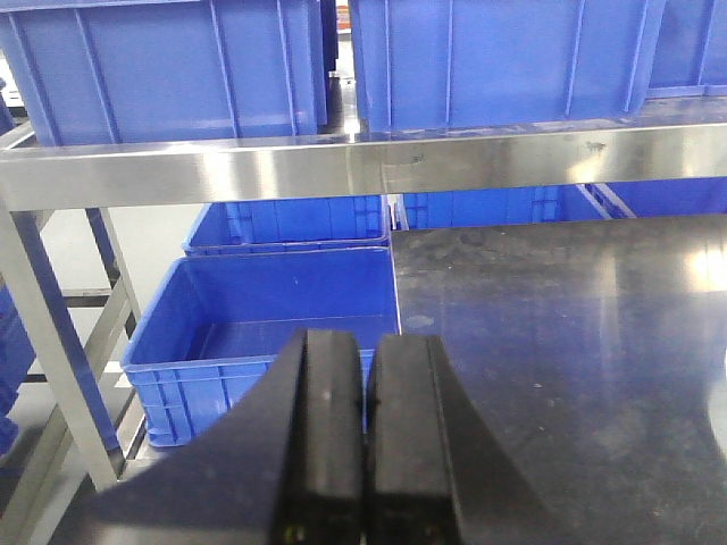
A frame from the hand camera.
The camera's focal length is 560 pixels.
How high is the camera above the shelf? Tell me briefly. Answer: The lens's height over the shelf is 11.5 inches.
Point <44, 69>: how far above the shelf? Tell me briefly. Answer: Relative to the shelf, the height of point <44, 69> is 7.3 inches.
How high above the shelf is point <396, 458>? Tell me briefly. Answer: Relative to the shelf, the height of point <396, 458> is 8.9 inches.
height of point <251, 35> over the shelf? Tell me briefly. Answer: Measured up from the shelf, point <251, 35> is at 8.1 inches.
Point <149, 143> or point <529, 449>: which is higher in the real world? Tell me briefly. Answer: The one that's higher is point <149, 143>.
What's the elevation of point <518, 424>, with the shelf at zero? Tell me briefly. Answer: Measured up from the shelf, point <518, 424> is at 0.0 inches.
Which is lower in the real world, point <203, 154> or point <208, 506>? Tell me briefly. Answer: The one that's lower is point <203, 154>.
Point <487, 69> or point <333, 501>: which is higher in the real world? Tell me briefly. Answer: The one that's higher is point <333, 501>.
